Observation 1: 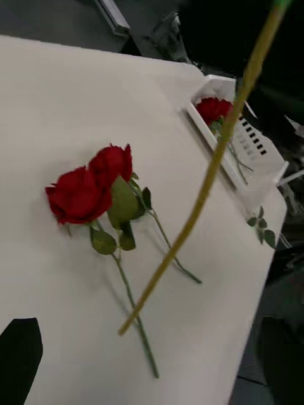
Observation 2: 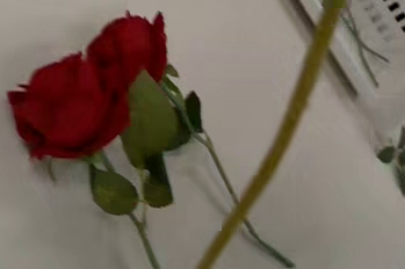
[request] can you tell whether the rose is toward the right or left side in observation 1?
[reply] Left
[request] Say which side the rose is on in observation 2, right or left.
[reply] Left
